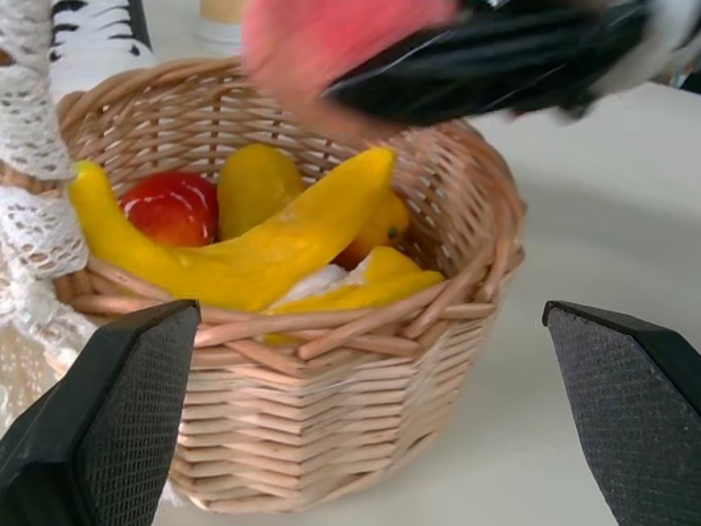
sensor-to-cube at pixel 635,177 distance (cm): Cube not found.
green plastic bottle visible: No.
